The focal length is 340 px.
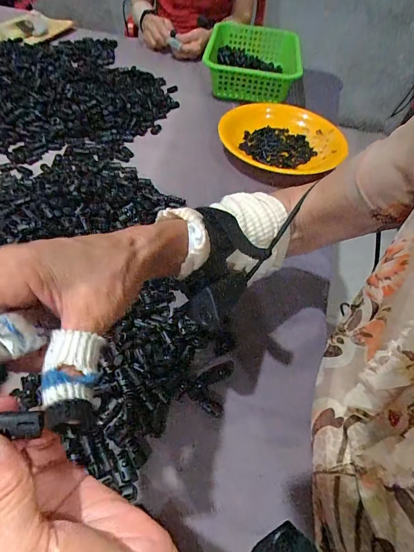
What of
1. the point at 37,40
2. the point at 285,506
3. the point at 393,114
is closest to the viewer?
the point at 285,506

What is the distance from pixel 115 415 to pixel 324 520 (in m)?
0.212

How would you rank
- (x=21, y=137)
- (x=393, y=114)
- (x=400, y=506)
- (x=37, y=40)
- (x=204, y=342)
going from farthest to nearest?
(x=393, y=114) → (x=37, y=40) → (x=21, y=137) → (x=204, y=342) → (x=400, y=506)

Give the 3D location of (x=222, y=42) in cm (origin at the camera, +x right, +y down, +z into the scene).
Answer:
(4.0, -60.5, 87.9)

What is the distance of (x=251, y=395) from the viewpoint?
376mm

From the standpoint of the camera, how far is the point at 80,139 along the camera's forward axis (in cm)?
63.6

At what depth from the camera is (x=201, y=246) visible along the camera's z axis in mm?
250

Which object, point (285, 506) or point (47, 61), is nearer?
point (285, 506)

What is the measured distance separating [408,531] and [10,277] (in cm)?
27.7

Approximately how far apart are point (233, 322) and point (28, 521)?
0.308m

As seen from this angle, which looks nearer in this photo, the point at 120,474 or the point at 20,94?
the point at 120,474

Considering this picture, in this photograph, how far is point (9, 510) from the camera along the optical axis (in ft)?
0.415

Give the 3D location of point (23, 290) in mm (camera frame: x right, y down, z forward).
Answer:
(-85, 7, 157)

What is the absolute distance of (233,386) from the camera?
38.0cm

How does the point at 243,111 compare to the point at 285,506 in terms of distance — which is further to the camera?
the point at 243,111

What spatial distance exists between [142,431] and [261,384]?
5.47 inches

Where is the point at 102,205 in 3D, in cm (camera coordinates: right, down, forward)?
(-15.4, -10.4, 49.8)

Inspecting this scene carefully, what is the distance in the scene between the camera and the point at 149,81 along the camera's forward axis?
2.618ft

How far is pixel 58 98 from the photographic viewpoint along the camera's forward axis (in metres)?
0.661

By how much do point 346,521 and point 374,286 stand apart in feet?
0.644

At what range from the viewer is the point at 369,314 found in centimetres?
29.0

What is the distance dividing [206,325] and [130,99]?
1.817 feet

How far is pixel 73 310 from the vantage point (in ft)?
0.536
